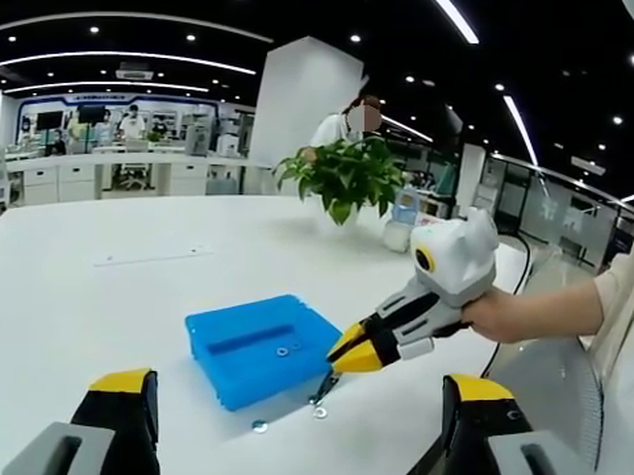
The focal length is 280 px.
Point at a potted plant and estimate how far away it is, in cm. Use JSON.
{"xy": [350, 175], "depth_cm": 72.7}
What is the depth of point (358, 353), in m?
0.238
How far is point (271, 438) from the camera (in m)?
0.223
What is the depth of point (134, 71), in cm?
402.2
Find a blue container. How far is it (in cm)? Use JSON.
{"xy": [259, 348], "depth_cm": 34.8}
